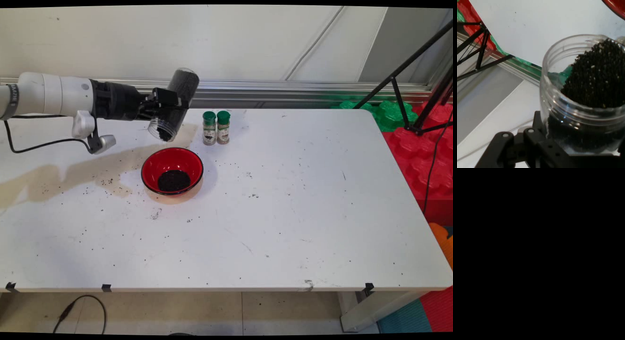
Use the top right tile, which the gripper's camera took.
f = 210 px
Prompt: Judging from the image, how far is pixel (501, 54) from pixel (552, 12) in inches? Format: JSON
Response: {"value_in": 26.7}

Prompt: Judging from the image, how far is pixel (544, 46) from pixel (517, 147) in inches? Format: JSON
Response: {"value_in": 16.7}

Prompt: Judging from the image, how far is pixel (519, 119) from pixel (501, 56) in inches? Format: JSON
Response: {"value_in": 14.9}

Prompt: From this vantage point, how far off is pixel (517, 147) in inches? Format: JSON
Response: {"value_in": 5.3}

